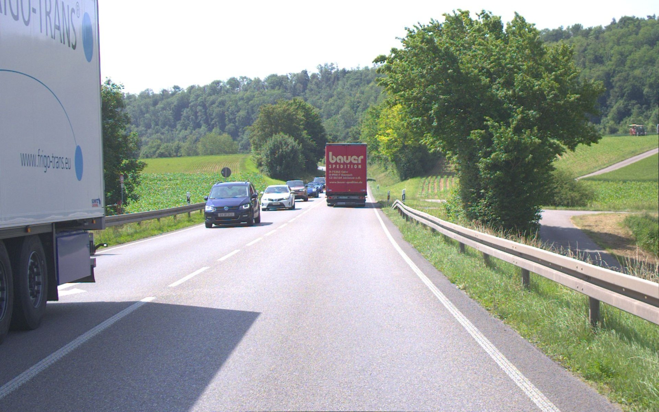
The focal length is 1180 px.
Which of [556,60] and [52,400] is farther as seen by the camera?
[556,60]

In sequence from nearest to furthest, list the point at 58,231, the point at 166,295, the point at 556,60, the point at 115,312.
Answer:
the point at 58,231 < the point at 115,312 < the point at 166,295 < the point at 556,60

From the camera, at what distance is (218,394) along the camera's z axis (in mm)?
8638

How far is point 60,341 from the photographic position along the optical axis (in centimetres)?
1132

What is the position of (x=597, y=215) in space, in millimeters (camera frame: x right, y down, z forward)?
(16731, 832, 72877)

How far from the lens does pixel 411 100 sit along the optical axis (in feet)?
154

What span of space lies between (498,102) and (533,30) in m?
3.78

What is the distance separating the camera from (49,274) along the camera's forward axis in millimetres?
12610

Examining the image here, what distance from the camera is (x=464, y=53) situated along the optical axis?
4533 cm

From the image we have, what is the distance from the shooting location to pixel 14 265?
11.6 m

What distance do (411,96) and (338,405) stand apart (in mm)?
38901

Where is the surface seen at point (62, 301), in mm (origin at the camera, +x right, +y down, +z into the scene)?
(-2933, 1098, 13049)

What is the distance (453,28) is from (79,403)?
141 feet

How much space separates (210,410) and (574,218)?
212 ft

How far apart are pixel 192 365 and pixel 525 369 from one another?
2.80 m

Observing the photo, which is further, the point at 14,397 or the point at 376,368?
the point at 376,368

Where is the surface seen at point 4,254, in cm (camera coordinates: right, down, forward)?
(-303, 49, 1106)

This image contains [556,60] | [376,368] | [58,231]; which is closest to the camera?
[376,368]

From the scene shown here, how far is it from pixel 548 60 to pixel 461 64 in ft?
12.1

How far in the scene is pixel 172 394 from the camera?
8513 mm

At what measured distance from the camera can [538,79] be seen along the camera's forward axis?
147 feet

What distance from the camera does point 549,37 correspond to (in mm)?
46385

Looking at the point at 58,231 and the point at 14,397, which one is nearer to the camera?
the point at 14,397
